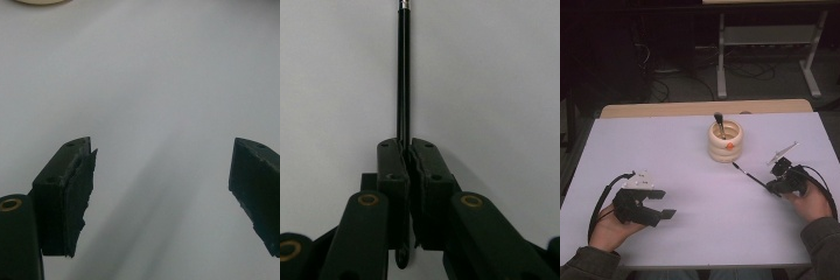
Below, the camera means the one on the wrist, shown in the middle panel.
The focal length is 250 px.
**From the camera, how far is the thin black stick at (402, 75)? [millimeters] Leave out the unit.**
114

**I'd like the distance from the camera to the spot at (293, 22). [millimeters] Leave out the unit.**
115

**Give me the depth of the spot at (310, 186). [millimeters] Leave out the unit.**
103

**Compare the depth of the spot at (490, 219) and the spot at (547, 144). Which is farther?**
spot at (547, 144)

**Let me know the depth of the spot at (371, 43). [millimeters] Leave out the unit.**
117

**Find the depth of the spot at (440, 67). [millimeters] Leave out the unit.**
118

